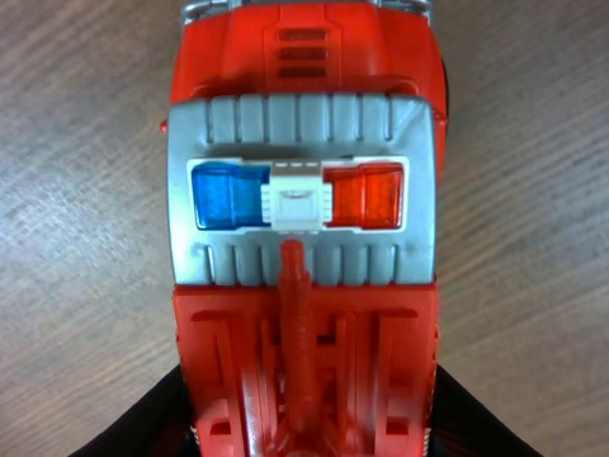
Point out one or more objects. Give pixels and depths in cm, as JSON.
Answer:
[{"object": "red toy fire truck", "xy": [303, 217], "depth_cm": 6.3}]

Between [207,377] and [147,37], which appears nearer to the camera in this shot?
[207,377]

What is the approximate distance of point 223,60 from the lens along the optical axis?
69 millimetres

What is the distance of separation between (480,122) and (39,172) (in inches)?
5.40

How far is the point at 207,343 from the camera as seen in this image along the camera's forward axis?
0.227 ft

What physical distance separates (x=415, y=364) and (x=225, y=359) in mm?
32

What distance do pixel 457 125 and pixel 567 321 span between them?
8.4 cm

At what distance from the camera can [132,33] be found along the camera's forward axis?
4.53 inches

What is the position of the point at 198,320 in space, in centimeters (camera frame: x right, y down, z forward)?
(-1.7, 1.5, 6.8)

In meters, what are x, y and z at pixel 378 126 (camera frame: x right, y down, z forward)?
(0.011, -0.016, 0.063)

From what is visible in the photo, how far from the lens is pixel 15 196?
0.439 ft

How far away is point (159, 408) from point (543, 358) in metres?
0.142

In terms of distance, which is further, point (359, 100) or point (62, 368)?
point (62, 368)

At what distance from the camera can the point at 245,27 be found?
6.8cm

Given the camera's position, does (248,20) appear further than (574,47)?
No

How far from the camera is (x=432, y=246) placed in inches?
2.56

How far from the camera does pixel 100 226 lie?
137 millimetres

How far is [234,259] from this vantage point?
6.6cm
